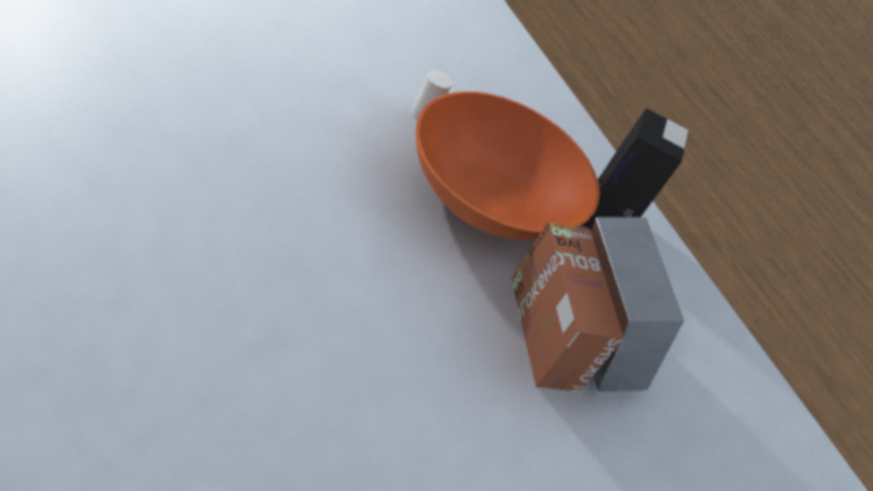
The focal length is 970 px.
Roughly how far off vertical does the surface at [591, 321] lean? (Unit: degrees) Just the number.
90
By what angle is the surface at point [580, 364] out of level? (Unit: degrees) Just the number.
90
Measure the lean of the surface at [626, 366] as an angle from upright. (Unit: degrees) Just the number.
0
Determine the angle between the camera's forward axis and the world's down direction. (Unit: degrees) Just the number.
48
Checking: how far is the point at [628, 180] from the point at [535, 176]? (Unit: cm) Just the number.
8
